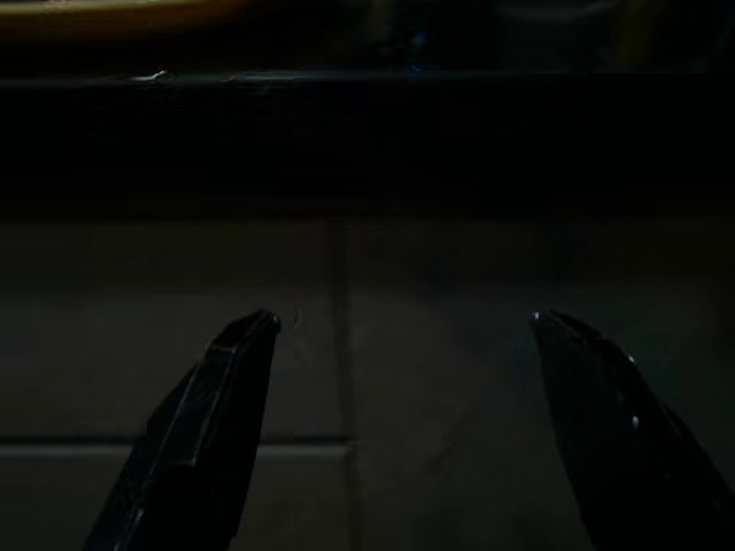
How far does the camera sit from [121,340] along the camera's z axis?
0.251m

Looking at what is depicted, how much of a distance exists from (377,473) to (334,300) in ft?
0.519

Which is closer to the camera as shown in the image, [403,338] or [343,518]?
[403,338]

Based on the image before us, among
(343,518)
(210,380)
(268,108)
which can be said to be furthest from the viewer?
(343,518)

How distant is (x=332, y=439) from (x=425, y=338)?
107 millimetres

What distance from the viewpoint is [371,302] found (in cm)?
22.8

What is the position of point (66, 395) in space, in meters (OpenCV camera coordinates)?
(-0.185, 0.076, 0.283)

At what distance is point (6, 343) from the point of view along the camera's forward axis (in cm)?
25.7

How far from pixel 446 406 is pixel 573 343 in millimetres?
193

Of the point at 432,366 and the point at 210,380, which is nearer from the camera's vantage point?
the point at 210,380

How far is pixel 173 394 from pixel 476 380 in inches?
8.15

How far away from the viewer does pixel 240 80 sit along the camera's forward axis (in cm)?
14.7

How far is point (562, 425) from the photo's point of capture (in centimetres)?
9.9

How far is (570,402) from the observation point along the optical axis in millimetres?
95

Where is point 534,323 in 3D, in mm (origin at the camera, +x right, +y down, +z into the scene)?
(39, 13, 112)

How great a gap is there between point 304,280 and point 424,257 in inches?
2.25

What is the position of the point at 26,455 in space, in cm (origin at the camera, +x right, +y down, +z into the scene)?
(-24.2, 13.0, 32.7)

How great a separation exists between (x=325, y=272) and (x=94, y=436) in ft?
0.711

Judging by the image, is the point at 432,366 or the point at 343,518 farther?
the point at 343,518

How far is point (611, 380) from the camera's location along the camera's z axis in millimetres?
79

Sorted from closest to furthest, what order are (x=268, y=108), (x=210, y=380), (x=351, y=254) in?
1. (x=210, y=380)
2. (x=268, y=108)
3. (x=351, y=254)

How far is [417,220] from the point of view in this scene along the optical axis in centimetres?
19.7

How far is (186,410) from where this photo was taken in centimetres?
7.4
